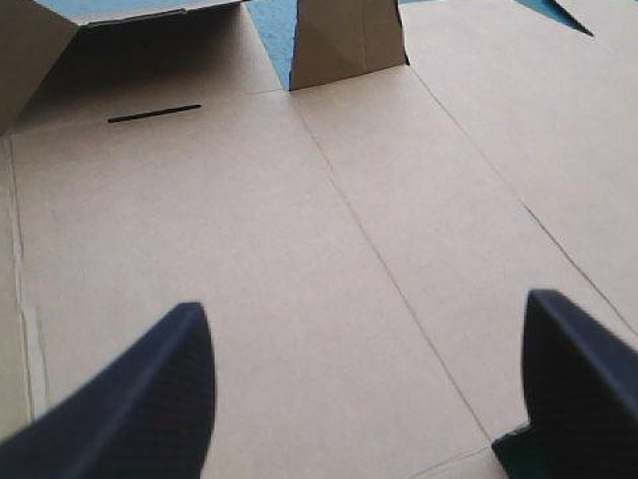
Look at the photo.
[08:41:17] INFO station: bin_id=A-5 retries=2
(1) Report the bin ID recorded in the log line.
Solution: The bin ID is A-5.
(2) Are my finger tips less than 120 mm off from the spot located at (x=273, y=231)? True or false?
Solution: False.
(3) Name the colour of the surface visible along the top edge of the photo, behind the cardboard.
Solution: Light blue
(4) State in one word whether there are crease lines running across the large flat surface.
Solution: Yes
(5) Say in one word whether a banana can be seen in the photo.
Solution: No
